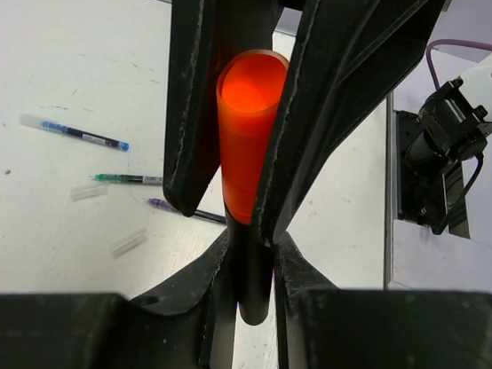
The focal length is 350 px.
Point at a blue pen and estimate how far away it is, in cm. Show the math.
Position in the image: (29, 120)
Edges: (21, 118), (128, 146)
Apparent span = sqrt((128 - 21)^2 + (146 - 118)^2) = 111 px
Physical span ≈ 14.6 cm
Depth = focal length * physical span / apparent span = 350 * 14.6 / 111 = 46.0 cm
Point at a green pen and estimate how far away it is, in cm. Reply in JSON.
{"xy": [102, 177], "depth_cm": 43.1}
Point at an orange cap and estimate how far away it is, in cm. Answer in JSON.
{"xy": [250, 84], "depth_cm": 7.7}
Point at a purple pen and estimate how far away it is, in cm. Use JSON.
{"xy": [157, 203], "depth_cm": 43.1}
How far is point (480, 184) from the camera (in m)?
0.551
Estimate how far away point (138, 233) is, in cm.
41.1
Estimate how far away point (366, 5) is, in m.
0.062
